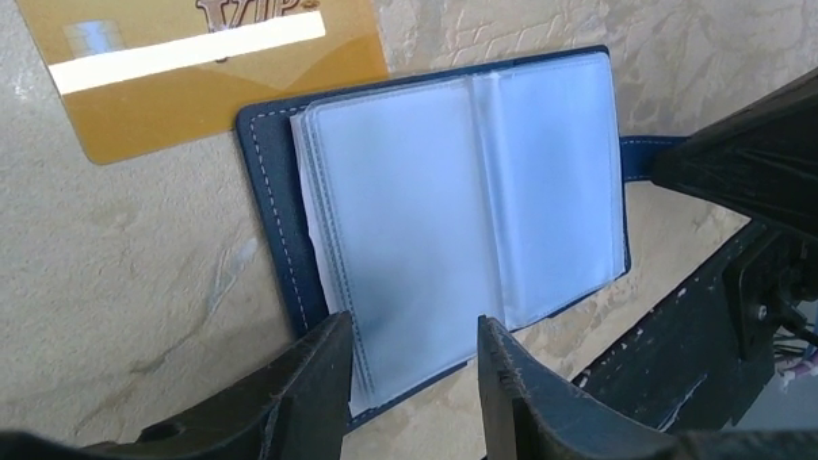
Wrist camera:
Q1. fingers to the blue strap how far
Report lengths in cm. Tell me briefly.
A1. It measures 15.4 centimetres.

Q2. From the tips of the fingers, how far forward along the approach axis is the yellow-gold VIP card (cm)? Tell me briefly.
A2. That'd be 4.4 centimetres.

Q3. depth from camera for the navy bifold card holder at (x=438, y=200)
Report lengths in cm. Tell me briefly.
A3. It's about 17.1 centimetres away.

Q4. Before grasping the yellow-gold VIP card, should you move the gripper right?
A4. No.

